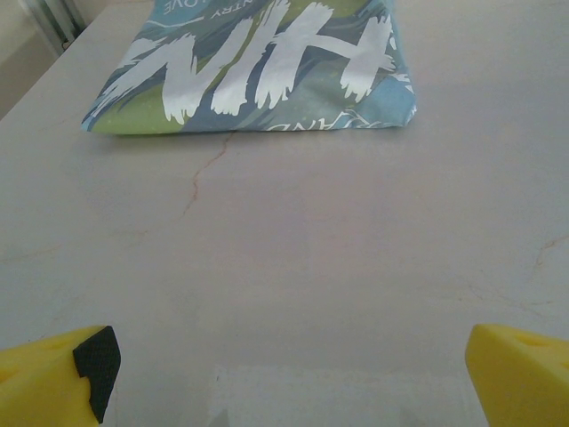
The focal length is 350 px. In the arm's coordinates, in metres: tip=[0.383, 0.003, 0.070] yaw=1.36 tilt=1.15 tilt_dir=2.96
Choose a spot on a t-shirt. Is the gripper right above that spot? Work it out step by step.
T-shirt: at (258, 67)
Going straight down, the gripper lands at: (300, 393)
Error right in the image ≈ -0.018 m
Error up in the image ≈ 0.170 m
Image right, in the arm's axes = (cos(yaw), sin(yaw)) = (cos(1.36), sin(1.36)) = (0.209, 0.978)
Image up, in the arm's axes = (-sin(yaw), cos(yaw)) = (-0.978, 0.209)
Move = error right × image right + error up × image up = -0.018 × (0.209, 0.978) + 0.170 × (-0.978, 0.209) = (-0.170, 0.018) m
New position = tip + move = (0.383, 0.003) + (-0.170, 0.018) = (0.213, 0.021) m
Distance to move = √((-0.170)² + 0.018²) = 0.171 m
Lined up (within 0.02 m)? 0.171 ≥ 0.02, so no
